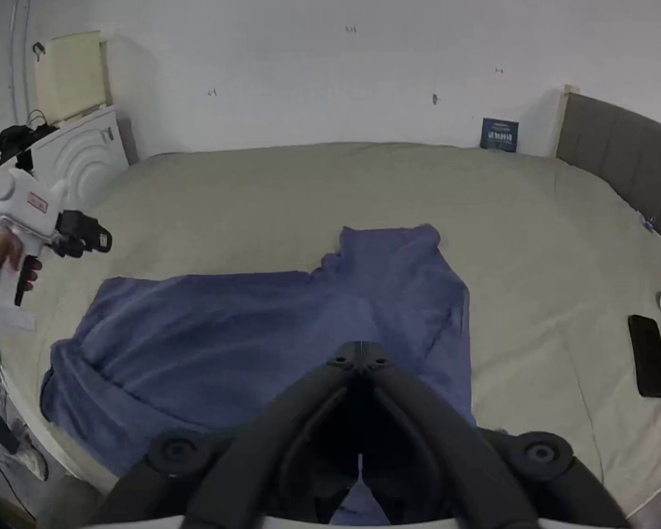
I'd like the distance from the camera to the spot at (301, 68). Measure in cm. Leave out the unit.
84.4
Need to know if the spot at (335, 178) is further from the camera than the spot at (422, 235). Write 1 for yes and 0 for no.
1
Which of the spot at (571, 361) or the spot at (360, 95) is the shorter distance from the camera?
spot at (571, 361)
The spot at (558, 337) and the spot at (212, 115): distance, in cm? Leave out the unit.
139.3
